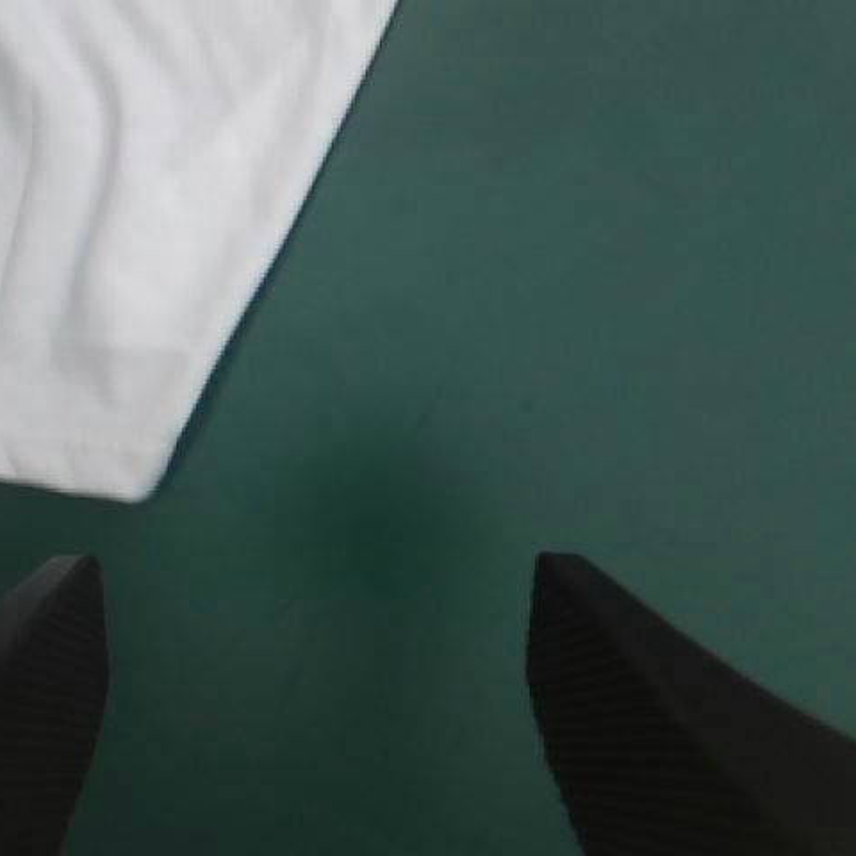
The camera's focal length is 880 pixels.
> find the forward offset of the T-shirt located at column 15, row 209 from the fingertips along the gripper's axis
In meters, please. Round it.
roughly 0.23 m
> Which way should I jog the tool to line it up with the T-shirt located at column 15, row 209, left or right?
left
